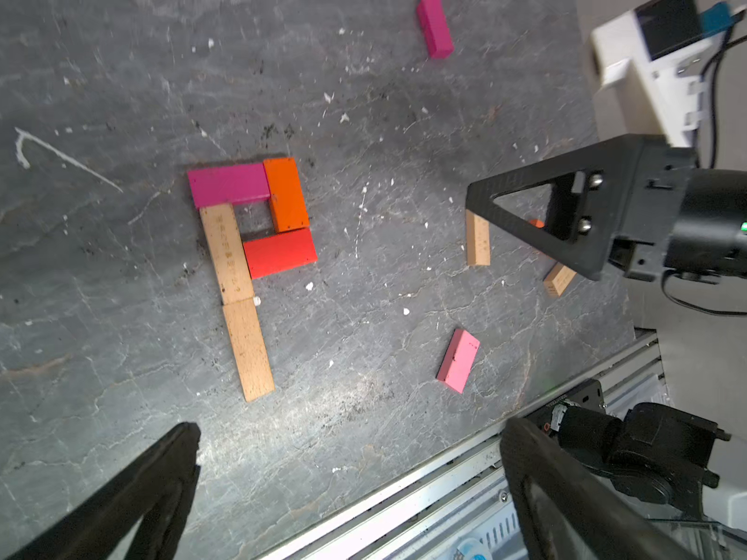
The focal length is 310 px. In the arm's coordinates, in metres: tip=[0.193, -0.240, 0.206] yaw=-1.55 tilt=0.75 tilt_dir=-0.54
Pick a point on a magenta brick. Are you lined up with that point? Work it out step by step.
Magenta brick: at (227, 184)
Spot straight below the gripper: (253, 364)
Gap right in the image ≈ -0.028 m
Gap up in the image ≈ 0.138 m
Image right, in the arm's axes = (cos(yaw), sin(yaw)) = (cos(-1.55), sin(-1.55)) = (0.021, -1.000)
Image up, in the arm's axes = (-sin(yaw), cos(yaw)) = (1.000, 0.021)
Move = gap right * image right + gap up * image up = -0.028 * (0.021, -1.000) + 0.138 * (1.000, 0.021) = (0.137, 0.031) m
Goal = tip + move = (0.193, -0.240) + (0.137, 0.031) = (0.330, -0.209) m
Length of the move = sqrt(0.137^2 + 0.031^2) = 0.140 m
Lined up (within 0.02 m)? 0.140 >= 0.02, so no
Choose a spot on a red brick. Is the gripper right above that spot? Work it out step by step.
Red brick: at (280, 252)
Spot straight below the gripper: (253, 364)
Gap right in the image ≈ 0.017 m
Gap up in the image ≈ 0.088 m
Image right, in the arm's axes = (cos(yaw), sin(yaw)) = (cos(-1.55), sin(-1.55)) = (0.021, -1.000)
Image up, in the arm's axes = (-sin(yaw), cos(yaw)) = (1.000, 0.021)
Move = gap right * image right + gap up * image up = 0.017 * (0.021, -1.000) + 0.088 * (1.000, 0.021) = (0.088, -0.015) m
Goal = tip + move = (0.193, -0.240) + (0.088, -0.015) = (0.281, -0.255) m
Length of the move = sqrt(0.088^2 + (-0.015)^2) = 0.089 m
Lined up (within 0.02 m)? 0.089 >= 0.02, so no
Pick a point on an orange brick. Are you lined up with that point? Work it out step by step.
Orange brick: at (286, 193)
Spot straight below the gripper: (253, 364)
Gap right in the image ≈ 0.021 m
Gap up in the image ≈ 0.138 m
Image right, in the arm's axes = (cos(yaw), sin(yaw)) = (cos(-1.55), sin(-1.55)) = (0.021, -1.000)
Image up, in the arm's axes = (-sin(yaw), cos(yaw)) = (1.000, 0.021)
Move = gap right * image right + gap up * image up = 0.021 * (0.021, -1.000) + 0.138 * (1.000, 0.021) = (0.138, -0.018) m
Goal = tip + move = (0.193, -0.240) + (0.138, -0.018) = (0.331, -0.258) m
Length of the move = sqrt(0.138^2 + (-0.018)^2) = 0.139 m
Lined up (within 0.02 m)? 0.139 >= 0.02, so no
